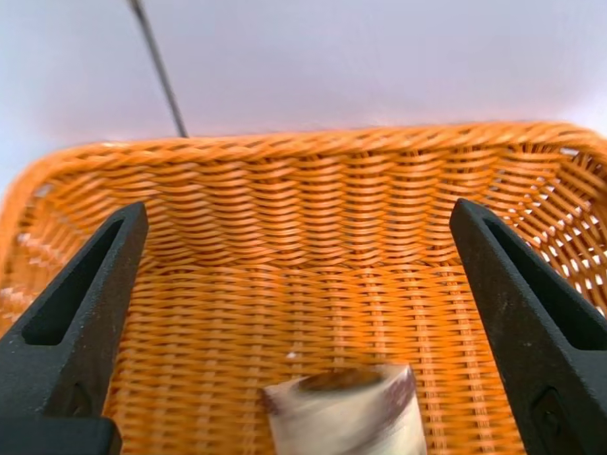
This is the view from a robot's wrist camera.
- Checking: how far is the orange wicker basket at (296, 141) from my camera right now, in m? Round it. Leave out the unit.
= 0.21
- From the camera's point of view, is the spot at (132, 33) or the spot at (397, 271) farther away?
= spot at (397, 271)
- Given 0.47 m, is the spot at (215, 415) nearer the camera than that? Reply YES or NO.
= YES
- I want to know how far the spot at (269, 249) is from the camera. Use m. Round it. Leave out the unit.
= 0.26
